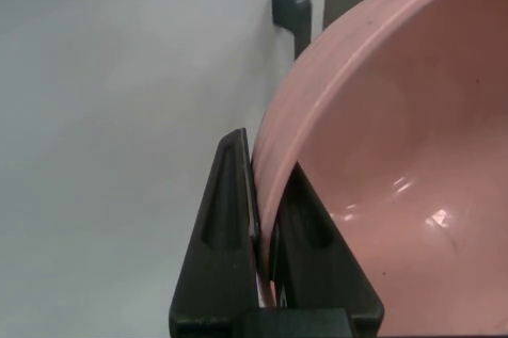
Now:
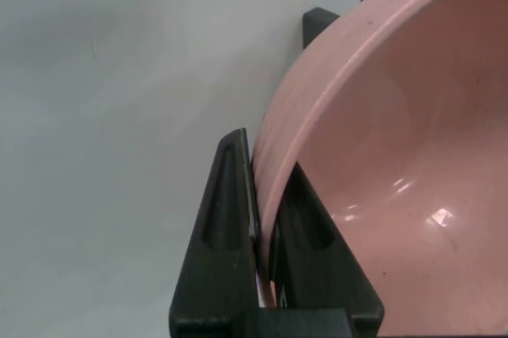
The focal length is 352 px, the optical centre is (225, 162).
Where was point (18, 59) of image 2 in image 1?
[33, 7]
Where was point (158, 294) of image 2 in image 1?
[149, 247]
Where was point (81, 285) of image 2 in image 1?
[79, 226]
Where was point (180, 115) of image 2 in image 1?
[170, 72]
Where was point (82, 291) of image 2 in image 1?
[80, 232]
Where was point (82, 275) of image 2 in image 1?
[81, 216]
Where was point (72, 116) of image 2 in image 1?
[75, 63]
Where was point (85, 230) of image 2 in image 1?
[84, 172]
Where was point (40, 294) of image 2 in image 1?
[43, 230]
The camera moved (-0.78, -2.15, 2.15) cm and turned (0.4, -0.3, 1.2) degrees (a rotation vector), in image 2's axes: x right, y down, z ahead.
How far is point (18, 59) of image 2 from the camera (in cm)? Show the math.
In image 1: (33, 7)
Lens distortion: small
Without the rotation = (33, 7) rotated by (-0.4, 0.3, -1.2) degrees = (33, 14)
Parallax in y = 14 - 59 = -45 px
Pixels from centre = 14 - 162 = -148 px
Depth = (focal length · move down - pixels from centre · move ahead) / parallax = (352 · (-2.15) - (-148) · 2.15) / (-45) = (-756.8 - (-318.2)) / (-45) = -438.6 / (-45) = 9.7 cm
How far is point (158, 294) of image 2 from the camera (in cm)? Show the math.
In image 1: (149, 247)
Lens distortion: small
Without the rotation = (149, 247) rotated by (-0.4, 0.3, -1.2) degrees = (153, 251)
Parallax in y = 251 - 294 = -43 px
Pixels from centre = 251 - 162 = 89 px
Depth = (focal length · move down - pixels from centre · move ahead) / parallax = (352 · (-2.15) - 89 · 2.15) / (-43) = (-756.8 - 191.35) / (-43) = -948.15 / (-43) = 22.1 cm
